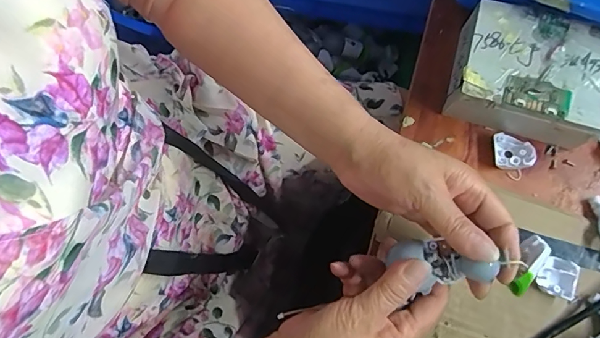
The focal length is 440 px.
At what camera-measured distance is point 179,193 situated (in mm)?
395

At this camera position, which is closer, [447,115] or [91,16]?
[91,16]

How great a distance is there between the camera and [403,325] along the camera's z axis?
0.965ft

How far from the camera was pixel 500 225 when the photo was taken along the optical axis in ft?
0.963

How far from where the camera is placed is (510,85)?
0.362 meters

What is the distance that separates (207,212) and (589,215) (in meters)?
0.361

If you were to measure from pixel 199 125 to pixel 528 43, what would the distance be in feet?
1.000

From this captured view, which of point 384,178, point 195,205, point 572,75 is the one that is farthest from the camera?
point 195,205

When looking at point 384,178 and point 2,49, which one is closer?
point 2,49

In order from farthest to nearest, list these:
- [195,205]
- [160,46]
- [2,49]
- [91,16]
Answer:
[160,46]
[195,205]
[91,16]
[2,49]

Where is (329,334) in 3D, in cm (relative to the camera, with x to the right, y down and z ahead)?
(1.9, 10.6, 28.0)

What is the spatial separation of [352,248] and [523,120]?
1.318ft

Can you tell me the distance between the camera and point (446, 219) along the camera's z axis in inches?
11.04

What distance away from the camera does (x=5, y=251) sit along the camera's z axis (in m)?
0.167

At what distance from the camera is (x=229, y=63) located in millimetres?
326

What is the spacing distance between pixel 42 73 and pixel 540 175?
0.393 meters

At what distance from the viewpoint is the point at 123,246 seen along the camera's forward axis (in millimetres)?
280

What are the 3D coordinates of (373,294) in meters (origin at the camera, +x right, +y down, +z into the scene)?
(0.048, 0.082, 0.284)

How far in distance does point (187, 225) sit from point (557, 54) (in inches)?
14.23

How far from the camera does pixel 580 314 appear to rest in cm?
35.7

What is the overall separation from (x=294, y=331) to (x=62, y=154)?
188 mm

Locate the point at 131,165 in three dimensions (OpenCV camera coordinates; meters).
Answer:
(-0.119, -0.002, 0.305)

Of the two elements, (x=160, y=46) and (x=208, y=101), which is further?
(x=160, y=46)
